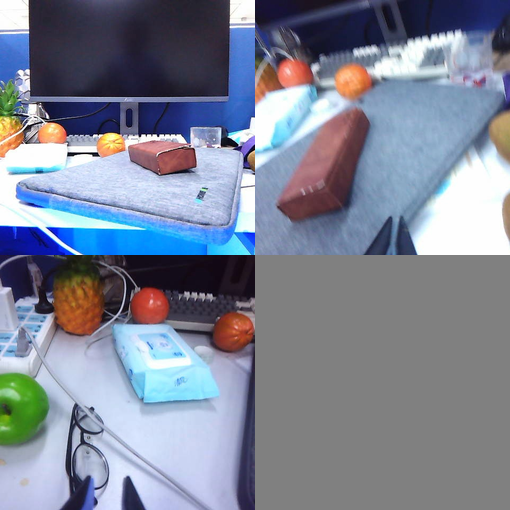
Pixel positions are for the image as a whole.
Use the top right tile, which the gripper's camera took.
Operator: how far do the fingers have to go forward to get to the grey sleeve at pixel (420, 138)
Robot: Approximately 190mm
